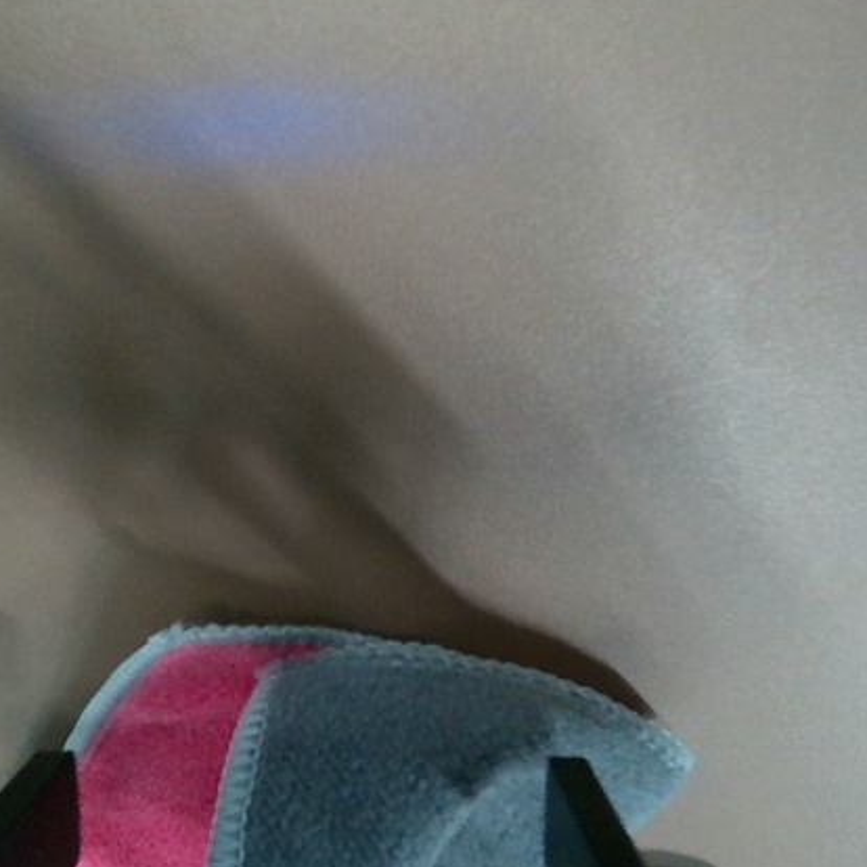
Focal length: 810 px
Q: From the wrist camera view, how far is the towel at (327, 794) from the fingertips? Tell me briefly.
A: Looks like 0.026 m.
